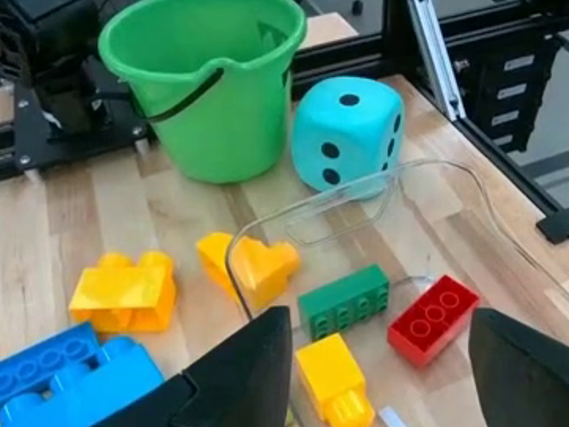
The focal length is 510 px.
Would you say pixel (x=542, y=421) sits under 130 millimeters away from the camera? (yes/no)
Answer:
yes
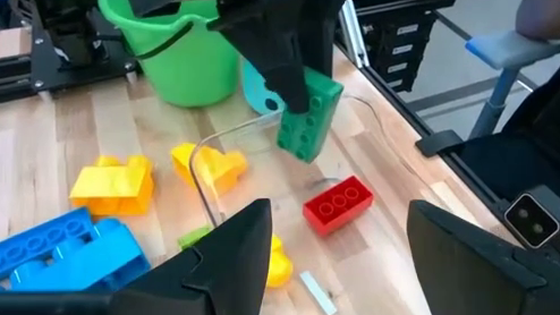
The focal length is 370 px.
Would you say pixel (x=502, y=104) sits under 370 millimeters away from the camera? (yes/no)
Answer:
no
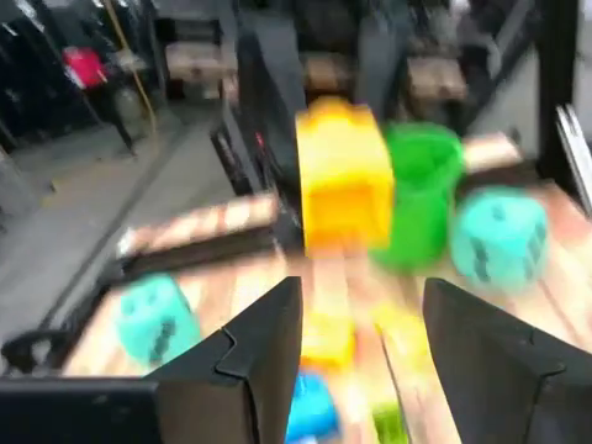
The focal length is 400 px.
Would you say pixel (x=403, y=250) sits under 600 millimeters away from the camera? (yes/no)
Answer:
yes
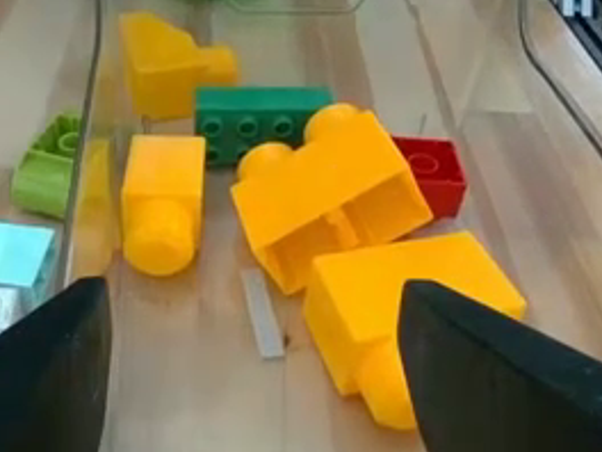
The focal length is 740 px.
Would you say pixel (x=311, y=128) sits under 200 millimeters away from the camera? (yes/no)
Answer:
no
